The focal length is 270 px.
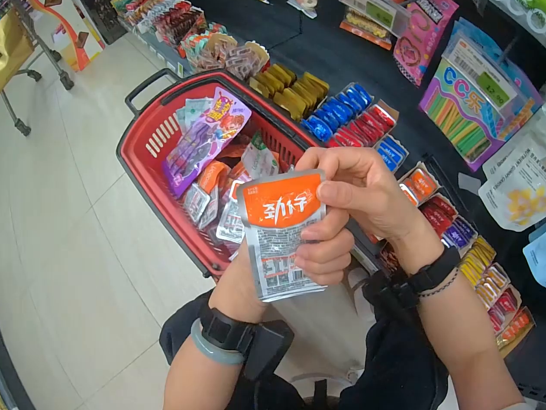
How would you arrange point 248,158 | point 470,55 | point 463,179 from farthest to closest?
point 463,179 → point 248,158 → point 470,55

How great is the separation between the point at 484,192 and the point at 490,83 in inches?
9.15

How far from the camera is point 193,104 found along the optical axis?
63.1 cm

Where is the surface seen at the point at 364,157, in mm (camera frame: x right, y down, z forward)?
(80, -42, 224)

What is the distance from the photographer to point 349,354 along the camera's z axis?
0.70 meters

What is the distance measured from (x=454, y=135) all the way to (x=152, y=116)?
665 mm

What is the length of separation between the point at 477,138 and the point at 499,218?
0.486 feet

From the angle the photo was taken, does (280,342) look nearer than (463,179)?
Yes

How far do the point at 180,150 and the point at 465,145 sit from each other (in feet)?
2.07

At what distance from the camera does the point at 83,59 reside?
1.09 metres

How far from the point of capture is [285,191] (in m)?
0.20

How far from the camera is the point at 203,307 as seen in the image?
10.91 inches

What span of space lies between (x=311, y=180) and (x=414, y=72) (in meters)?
0.44

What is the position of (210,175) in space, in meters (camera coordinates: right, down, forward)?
(-0.131, -0.063, 0.551)

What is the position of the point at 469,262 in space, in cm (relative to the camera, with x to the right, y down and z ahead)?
(43.7, 12.6, 46.7)

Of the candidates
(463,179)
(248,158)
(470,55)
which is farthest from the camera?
(463,179)

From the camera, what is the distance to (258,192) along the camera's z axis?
0.653 ft

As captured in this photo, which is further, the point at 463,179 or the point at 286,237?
the point at 463,179

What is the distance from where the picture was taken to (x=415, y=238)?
236mm

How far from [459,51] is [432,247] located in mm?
213

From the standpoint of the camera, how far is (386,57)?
72.5 cm

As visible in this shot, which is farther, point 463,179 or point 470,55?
point 463,179

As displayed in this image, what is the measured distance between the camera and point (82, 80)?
110.7cm
